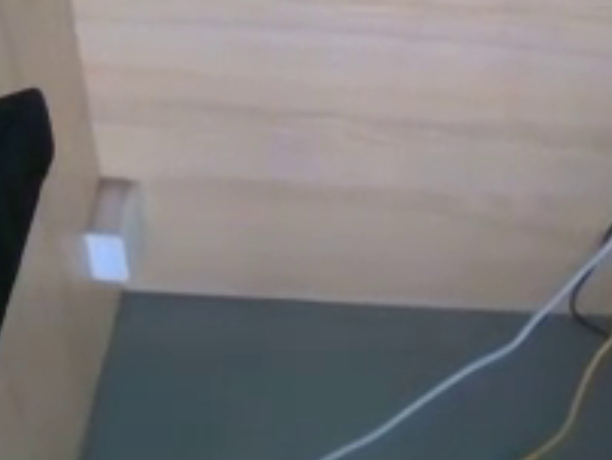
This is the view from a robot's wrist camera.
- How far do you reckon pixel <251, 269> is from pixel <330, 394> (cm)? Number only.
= 17.5
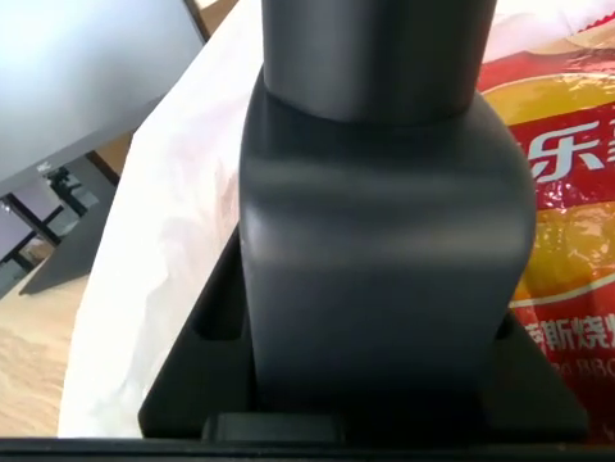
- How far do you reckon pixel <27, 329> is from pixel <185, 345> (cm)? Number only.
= 45.0
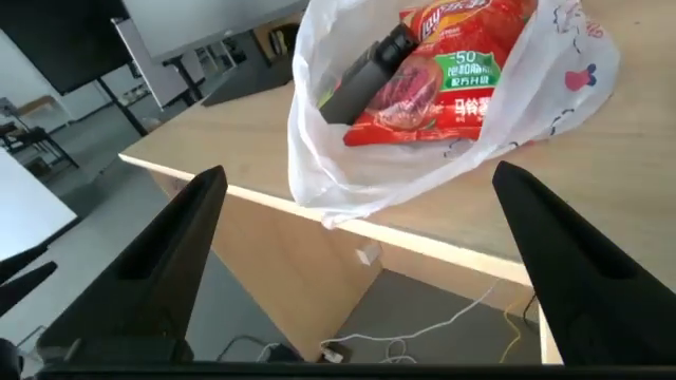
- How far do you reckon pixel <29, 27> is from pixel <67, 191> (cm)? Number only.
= 152.0
